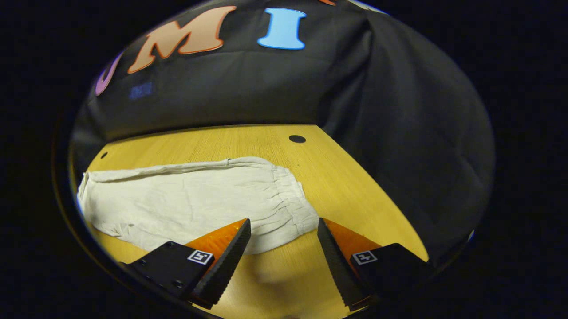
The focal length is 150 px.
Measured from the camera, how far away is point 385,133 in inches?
18.37

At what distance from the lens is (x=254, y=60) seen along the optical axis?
0.341 metres

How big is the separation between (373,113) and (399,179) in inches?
13.22

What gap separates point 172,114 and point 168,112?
0.022m

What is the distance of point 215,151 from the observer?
360 mm

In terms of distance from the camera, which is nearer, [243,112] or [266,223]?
[266,223]

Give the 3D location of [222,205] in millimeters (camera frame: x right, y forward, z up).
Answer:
(-102, 210, -80)

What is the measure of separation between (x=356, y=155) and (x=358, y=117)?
0.690 ft

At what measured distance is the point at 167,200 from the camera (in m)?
0.189

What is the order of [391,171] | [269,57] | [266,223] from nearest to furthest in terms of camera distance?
[266,223] < [269,57] < [391,171]

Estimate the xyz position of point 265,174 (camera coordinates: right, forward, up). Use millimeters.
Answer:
(-40, 288, -28)

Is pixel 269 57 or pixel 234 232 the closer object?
pixel 234 232

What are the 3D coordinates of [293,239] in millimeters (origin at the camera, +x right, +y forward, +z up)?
(14, 183, -129)

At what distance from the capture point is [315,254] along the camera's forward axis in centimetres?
16.4

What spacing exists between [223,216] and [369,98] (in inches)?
28.13

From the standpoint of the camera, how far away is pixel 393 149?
17.37 inches

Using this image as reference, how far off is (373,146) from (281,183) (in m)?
0.488

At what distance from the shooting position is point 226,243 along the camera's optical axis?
88 mm

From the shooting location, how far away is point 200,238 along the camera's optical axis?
89mm

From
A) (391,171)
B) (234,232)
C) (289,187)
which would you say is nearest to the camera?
(234,232)

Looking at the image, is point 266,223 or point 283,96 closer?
point 266,223

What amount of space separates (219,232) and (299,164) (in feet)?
0.939

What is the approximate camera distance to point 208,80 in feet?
1.139
